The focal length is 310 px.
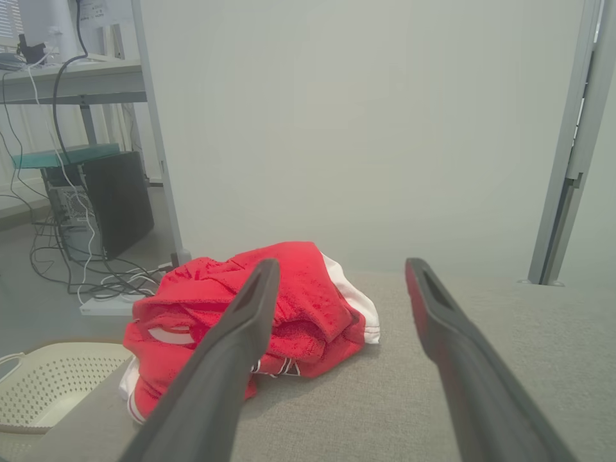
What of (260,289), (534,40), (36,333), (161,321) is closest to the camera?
(260,289)

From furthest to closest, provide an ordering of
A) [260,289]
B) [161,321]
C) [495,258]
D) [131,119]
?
1. [131,119]
2. [495,258]
3. [161,321]
4. [260,289]

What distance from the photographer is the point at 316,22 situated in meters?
0.674

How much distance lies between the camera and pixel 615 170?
0.577 meters

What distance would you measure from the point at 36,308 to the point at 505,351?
1.470m

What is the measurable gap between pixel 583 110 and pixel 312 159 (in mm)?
589

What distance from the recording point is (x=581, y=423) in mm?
207

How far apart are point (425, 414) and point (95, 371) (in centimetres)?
79.0

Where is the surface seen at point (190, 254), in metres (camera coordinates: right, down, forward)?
(-0.338, 0.069, 0.959)

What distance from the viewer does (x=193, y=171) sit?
2.845ft

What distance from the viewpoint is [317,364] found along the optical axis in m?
0.284

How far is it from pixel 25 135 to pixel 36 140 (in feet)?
0.199

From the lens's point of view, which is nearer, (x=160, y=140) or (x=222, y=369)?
(x=222, y=369)

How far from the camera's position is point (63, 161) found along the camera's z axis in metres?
1.221

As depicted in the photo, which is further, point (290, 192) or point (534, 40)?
point (290, 192)

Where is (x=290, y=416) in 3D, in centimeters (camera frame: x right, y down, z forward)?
(-1.4, 15.3, 25.4)

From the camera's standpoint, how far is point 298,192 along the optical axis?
80.3 centimetres

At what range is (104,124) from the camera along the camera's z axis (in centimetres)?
199.8

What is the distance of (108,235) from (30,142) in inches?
46.02

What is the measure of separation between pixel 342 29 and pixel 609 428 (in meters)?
0.757

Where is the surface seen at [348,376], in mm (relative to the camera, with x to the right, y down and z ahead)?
(38, 137, 286)

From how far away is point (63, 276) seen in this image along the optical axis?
138.9cm

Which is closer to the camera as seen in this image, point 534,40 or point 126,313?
point 534,40
